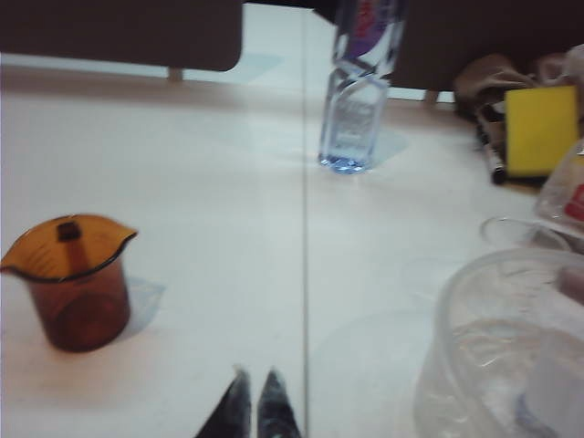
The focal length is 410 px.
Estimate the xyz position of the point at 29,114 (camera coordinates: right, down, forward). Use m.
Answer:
(-0.324, -0.125, 0.504)

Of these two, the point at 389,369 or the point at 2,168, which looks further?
the point at 2,168

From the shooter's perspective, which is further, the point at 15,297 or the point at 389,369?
the point at 15,297

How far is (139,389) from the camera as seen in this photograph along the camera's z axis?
0.23 metres

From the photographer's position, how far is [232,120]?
0.54m

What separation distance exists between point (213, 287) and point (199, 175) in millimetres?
160

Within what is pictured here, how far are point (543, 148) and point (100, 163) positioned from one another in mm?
464

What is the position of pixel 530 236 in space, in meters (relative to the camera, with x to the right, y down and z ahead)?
(0.215, 0.018, 0.385)

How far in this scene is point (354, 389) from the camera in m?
0.24

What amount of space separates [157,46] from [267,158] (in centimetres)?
28.0

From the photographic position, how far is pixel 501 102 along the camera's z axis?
0.53m

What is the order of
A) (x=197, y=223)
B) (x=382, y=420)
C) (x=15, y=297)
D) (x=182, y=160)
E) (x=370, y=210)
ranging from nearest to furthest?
(x=382, y=420) < (x=15, y=297) < (x=197, y=223) < (x=370, y=210) < (x=182, y=160)

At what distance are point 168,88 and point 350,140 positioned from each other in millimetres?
328

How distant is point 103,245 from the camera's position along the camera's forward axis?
0.25 m

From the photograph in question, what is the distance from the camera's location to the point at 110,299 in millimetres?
241

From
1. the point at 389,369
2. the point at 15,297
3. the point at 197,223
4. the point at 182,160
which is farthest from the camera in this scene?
the point at 182,160

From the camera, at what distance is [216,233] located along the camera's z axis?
13.77 inches

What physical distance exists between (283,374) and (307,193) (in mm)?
204

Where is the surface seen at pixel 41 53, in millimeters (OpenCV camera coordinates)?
(-374, -240, 608)

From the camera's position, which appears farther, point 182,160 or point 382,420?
point 182,160

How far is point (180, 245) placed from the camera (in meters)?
0.33

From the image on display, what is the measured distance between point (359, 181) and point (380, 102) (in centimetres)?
8.2

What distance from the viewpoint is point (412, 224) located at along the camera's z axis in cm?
38.6
